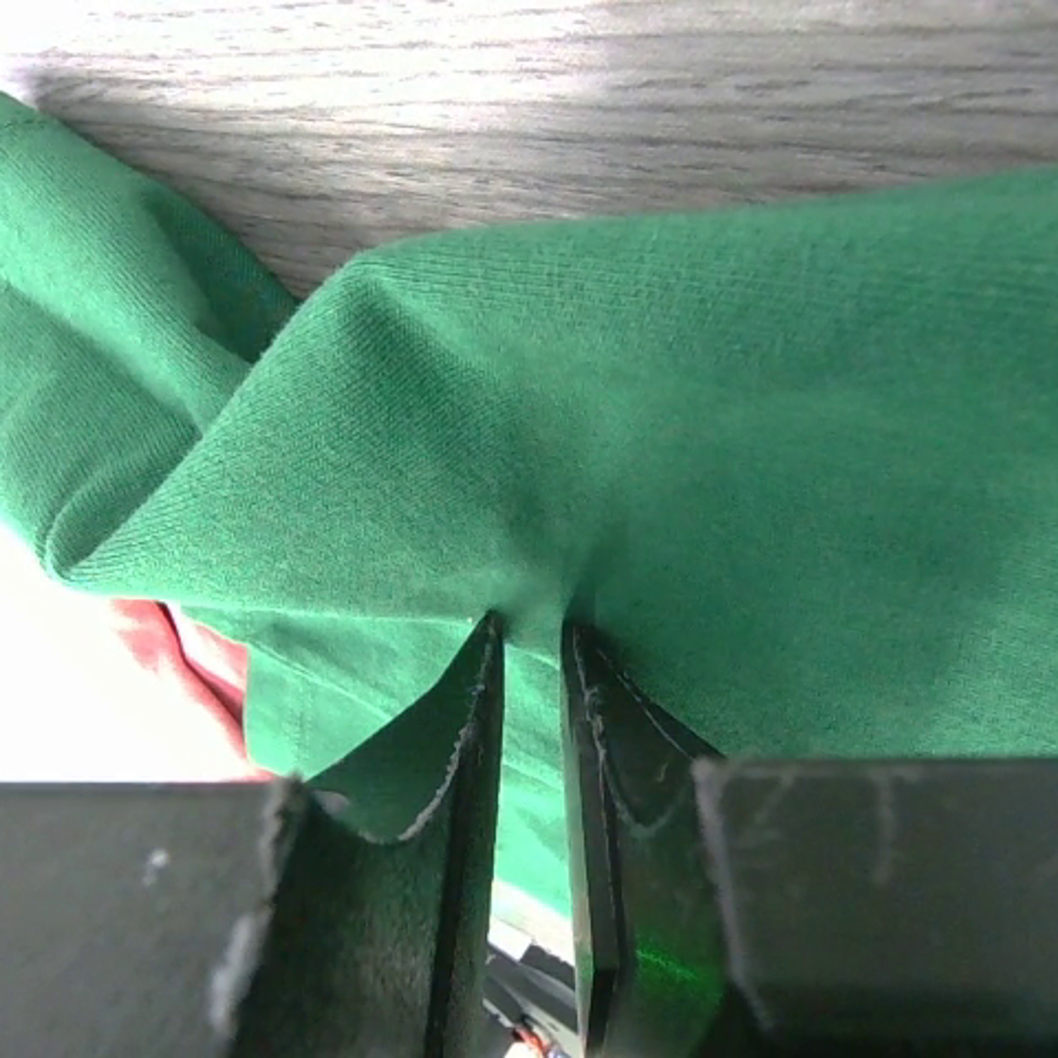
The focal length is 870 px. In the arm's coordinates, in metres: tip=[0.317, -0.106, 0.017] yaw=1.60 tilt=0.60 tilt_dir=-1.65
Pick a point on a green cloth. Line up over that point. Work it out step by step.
Green cloth: at (891, 468)
Where the gripper would land: (538, 639)
Error right in the image ≈ 0.044 m
Error up in the image ≈ 0.062 m
Image right, in the arm's axes = (cos(yaw), sin(yaw)) = (cos(1.60), sin(1.60)) = (-0.029, 1.000)
Image up, in the arm's axes = (-sin(yaw), cos(yaw)) = (-1.000, -0.029)
Move = error right × image right + error up × image up = 0.044 × (-0.029, 1.000) + 0.062 × (-1.000, -0.029) = (-0.063, 0.042) m
Goal = tip + move = (0.317, -0.106) + (-0.063, 0.042) = (0.254, -0.064) m
Length of the move = √((-0.063)² + 0.042²) = 0.076 m
Lined up before the move (within 0.02 m)? 0.076 ≥ 0.02, so no
